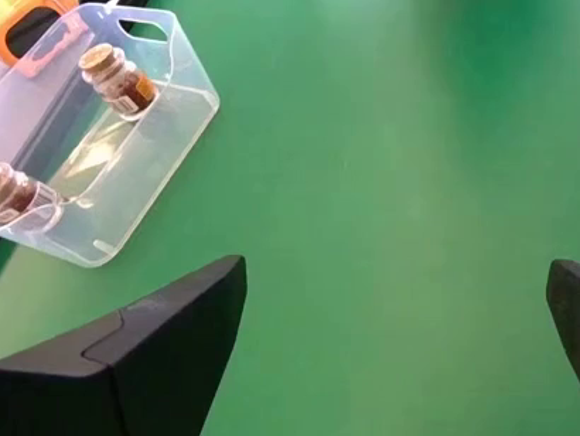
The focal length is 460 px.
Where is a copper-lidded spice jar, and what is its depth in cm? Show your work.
Location: (122, 84)
Edge pixels: (102, 95), (133, 65)
Span in pixels = √((133 - 102)² + (95 - 65)²) = 43 px
Actual span ≈ 3.6 cm
Depth = focal length × actual span / span in pixels = 460 × 3.6 / 43 = 38.5 cm
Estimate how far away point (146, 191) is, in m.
0.35
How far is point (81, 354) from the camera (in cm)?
6.2
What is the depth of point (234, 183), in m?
0.35
